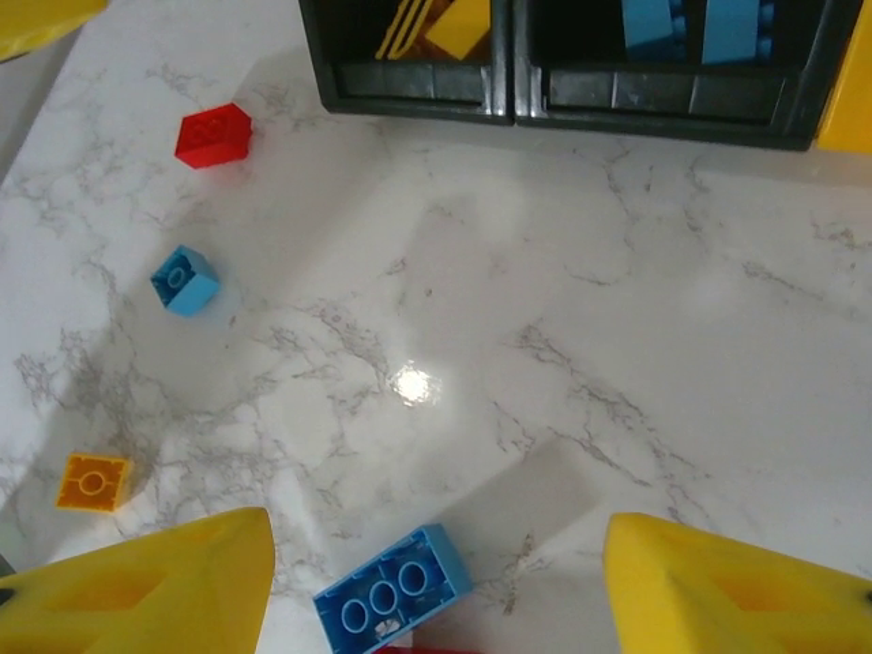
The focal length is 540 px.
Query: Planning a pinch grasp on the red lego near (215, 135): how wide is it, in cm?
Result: 3.6 centimeters
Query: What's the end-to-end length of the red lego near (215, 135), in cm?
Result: 5.2 centimeters
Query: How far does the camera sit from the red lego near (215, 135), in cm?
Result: 35.6 centimeters
